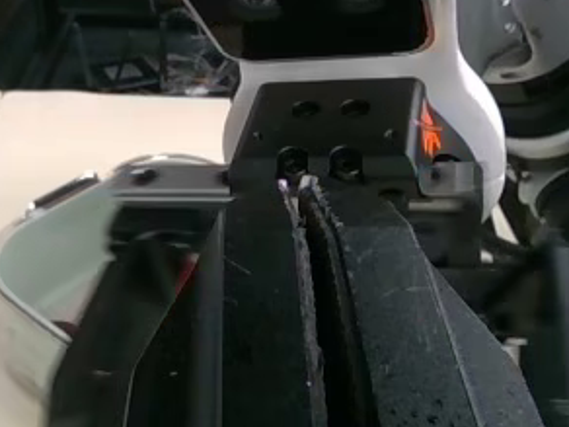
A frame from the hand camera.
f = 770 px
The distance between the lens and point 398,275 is 7.2 centimeters.
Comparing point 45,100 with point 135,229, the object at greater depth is point 45,100.
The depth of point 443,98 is 15.7 centimeters.
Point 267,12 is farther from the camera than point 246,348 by 6.9 centimeters.
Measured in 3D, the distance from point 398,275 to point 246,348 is 1.7 centimeters.
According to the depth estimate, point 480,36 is 25.1 centimeters from the camera.
